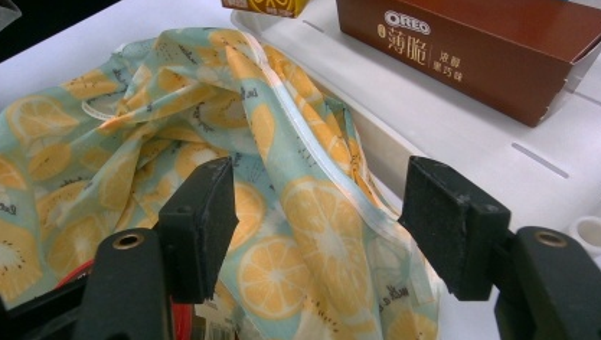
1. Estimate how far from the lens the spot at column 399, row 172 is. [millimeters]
around 201 millimeters
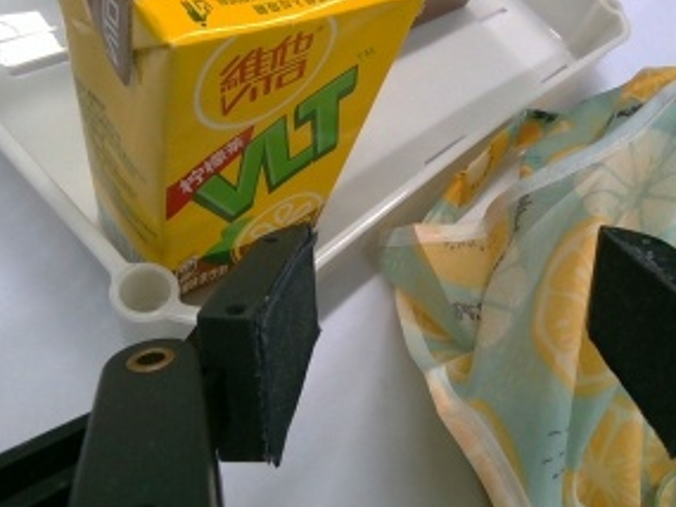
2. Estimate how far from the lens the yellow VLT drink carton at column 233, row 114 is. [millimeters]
around 118 millimeters
